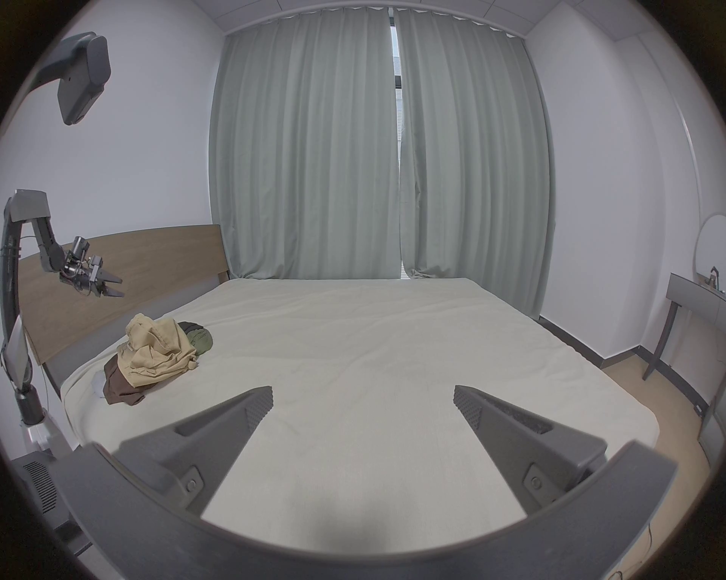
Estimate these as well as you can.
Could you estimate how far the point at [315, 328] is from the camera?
74.6 cm
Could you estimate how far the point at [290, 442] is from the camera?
30.7 cm
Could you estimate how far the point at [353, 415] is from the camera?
37.5 cm
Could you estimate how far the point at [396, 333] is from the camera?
70.3 cm
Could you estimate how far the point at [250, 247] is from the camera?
144.1 cm
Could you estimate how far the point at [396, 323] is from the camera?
78.1 cm
